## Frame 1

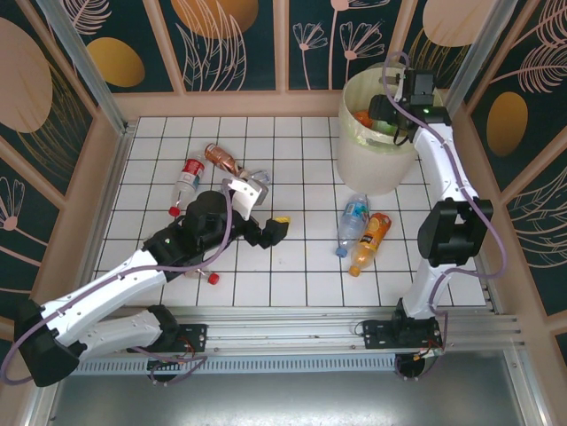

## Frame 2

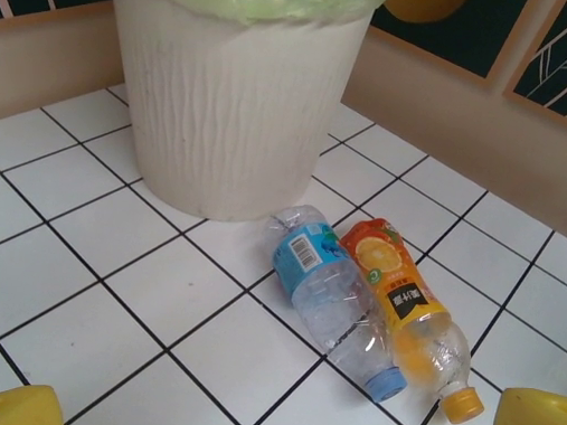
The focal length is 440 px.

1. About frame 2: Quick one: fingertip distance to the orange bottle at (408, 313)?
roughly 31.6 centimeters
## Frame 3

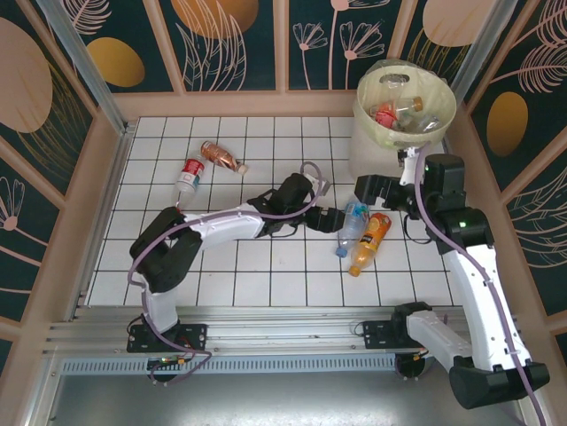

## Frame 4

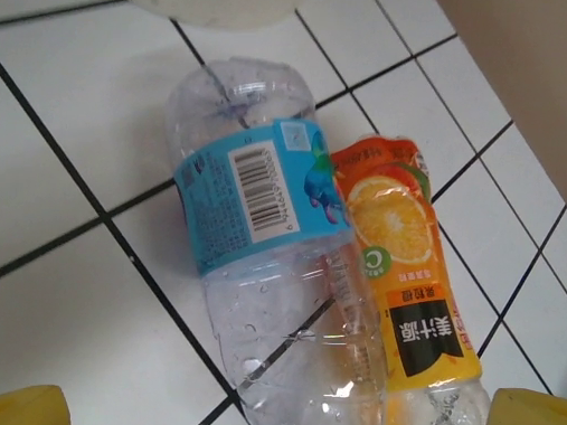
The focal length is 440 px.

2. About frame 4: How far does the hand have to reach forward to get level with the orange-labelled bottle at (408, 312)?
roughly 9.9 centimeters
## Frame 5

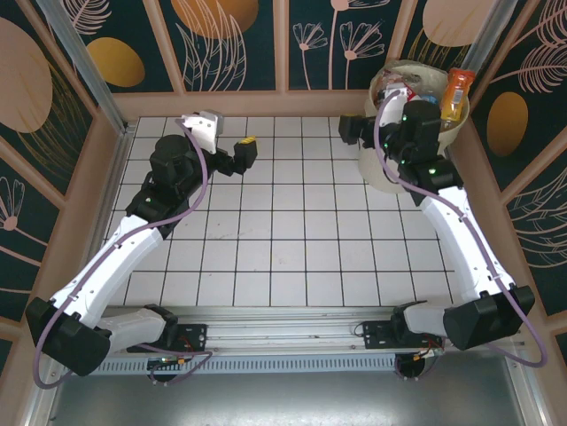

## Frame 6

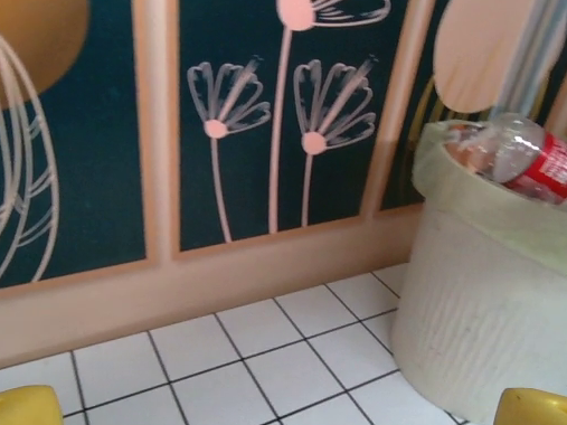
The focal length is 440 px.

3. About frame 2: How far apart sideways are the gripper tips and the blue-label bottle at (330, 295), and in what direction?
right 4.8 centimeters
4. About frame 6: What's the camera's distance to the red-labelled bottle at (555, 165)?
roughly 40.9 centimeters
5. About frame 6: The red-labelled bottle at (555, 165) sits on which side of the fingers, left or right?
right
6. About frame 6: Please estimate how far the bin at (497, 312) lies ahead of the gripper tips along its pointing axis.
roughly 29.3 centimeters
